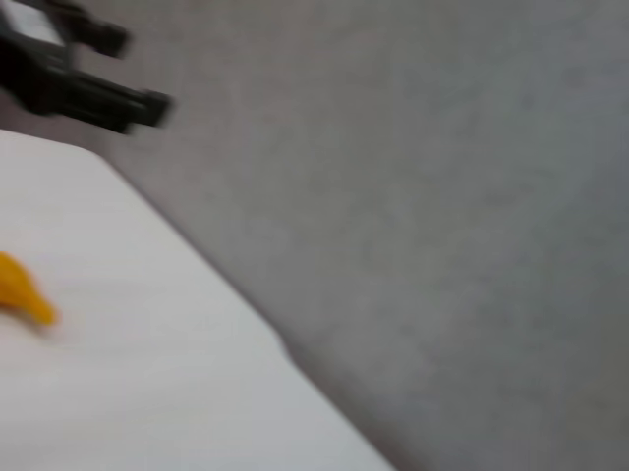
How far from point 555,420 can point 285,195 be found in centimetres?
37.2

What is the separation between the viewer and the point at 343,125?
0.67 m

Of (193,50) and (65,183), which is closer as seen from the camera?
(65,183)

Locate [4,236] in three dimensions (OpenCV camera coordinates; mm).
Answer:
(-275, 0, 522)

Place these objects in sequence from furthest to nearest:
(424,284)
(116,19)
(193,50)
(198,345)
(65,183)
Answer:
1. (116,19)
2. (193,50)
3. (65,183)
4. (424,284)
5. (198,345)

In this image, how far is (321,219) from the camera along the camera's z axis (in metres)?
0.68

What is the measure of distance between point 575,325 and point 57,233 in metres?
0.49

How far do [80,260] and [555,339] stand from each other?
1.472ft

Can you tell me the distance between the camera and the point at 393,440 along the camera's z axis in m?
0.63

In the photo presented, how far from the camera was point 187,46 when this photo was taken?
2.635 feet

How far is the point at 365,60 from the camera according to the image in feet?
2.17

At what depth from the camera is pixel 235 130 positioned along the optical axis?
75.3cm

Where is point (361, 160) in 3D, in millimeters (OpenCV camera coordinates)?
(45, -85, 658)

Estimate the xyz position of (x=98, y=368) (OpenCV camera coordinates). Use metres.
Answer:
(-0.166, 0.099, 0.449)

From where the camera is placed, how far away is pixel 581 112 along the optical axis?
552 mm

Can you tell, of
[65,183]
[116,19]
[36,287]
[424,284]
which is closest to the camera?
[36,287]

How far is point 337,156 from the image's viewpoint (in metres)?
0.67

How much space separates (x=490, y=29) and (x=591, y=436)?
39.3cm

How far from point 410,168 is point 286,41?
0.751ft

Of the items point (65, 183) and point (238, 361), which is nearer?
point (238, 361)

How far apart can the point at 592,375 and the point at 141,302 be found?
1.366 ft

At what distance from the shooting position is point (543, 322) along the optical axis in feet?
1.83

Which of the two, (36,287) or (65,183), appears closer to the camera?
(36,287)
